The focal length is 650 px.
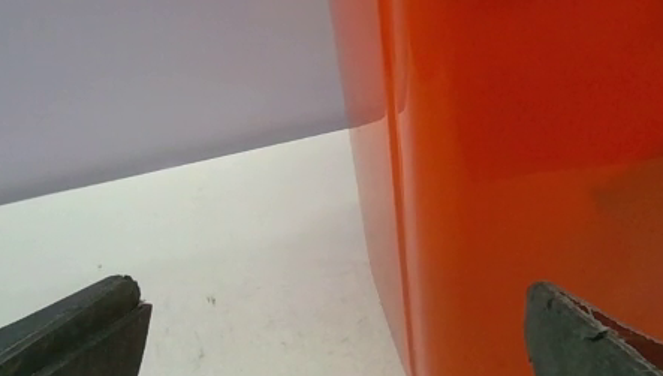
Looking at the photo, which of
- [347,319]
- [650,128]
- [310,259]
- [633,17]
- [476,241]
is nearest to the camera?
[633,17]

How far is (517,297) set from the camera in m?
0.346

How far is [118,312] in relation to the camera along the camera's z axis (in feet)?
0.434

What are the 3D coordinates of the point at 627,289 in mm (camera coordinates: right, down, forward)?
(168, 58, 358)

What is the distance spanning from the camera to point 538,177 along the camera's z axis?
11.61 inches

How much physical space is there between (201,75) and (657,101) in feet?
1.695

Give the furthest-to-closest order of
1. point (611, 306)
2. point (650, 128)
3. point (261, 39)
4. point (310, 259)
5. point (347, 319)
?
point (261, 39), point (310, 259), point (347, 319), point (611, 306), point (650, 128)

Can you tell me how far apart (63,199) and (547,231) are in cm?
56.0

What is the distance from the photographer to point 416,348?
1.358 ft

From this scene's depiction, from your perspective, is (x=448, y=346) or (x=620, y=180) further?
(x=448, y=346)

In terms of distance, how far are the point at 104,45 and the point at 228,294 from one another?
0.285 meters

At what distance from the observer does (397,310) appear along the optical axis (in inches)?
17.21

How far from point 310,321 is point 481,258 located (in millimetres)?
247

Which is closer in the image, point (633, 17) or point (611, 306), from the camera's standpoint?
point (633, 17)

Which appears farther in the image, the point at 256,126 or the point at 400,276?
the point at 256,126

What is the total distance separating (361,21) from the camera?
0.308m

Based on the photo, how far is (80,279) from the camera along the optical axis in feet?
2.000

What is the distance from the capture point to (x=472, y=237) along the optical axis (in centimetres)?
31.5

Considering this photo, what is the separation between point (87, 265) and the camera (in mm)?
624

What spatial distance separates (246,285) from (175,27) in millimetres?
276

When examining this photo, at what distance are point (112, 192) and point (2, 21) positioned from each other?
199mm

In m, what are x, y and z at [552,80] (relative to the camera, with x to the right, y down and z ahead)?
(0.091, -0.044, 0.263)

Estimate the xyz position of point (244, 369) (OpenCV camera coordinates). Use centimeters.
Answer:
(-6.8, 14.3, 50.7)
